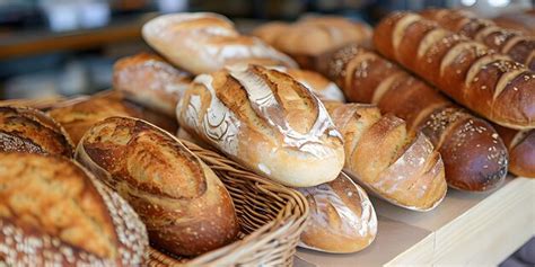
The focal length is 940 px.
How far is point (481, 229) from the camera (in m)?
1.229
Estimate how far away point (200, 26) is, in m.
1.436
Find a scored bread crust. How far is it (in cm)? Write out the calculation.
Location: (264, 124)
Endpoints: (189, 88), (342, 162)
Apparent span = √((342 - 189)² + (162 - 88)²) = 170 px
True span ≈ 20.0 cm
Distance from the camera = focal length · true span / apparent span = 940 · 20.0 / 170 = 110.6 cm
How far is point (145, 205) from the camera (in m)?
1.023
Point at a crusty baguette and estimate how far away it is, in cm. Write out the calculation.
Location: (424, 115)
Endpoints: (336, 50), (503, 176)
Apparent span = √((503 - 336)² + (176 - 50)²) = 209 px
True span ≈ 29.2 cm
Distance from the camera = focal length · true span / apparent span = 940 · 29.2 / 209 = 131.3 cm
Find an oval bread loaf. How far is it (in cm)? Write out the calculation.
Location: (161, 185)
Endpoints: (93, 126), (228, 242)
Apparent span = √((228 - 93)² + (242 - 126)²) = 178 px
True span ≈ 19.4 cm
Distance from the camera = focal length · true span / apparent span = 940 · 19.4 / 178 = 102.4 cm
